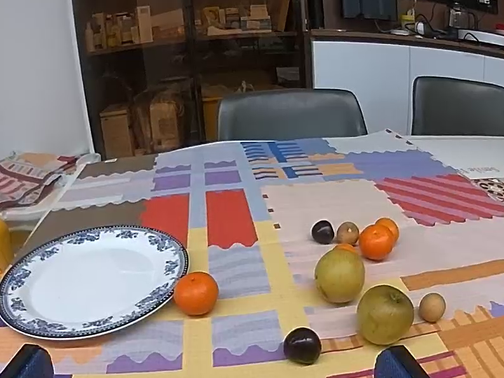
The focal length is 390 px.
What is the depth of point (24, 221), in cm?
127.2
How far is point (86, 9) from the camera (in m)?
1.240
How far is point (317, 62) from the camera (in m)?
1.216
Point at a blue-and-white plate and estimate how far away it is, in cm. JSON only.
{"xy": [89, 282], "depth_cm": 41.2}
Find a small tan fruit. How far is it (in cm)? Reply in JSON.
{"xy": [431, 305], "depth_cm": 30.5}
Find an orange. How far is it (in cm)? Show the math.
Position in the image: (194, 297)
Edge pixels: (180, 309), (212, 277)
Size in pixels = sqrt((212 - 180)^2 + (309 - 277)^2) = 45 px
Physical size ≈ 4.0 cm
Distance from the camera = focal length * physical size / size in pixels = 390 * 4.0 / 45 = 34.7 cm
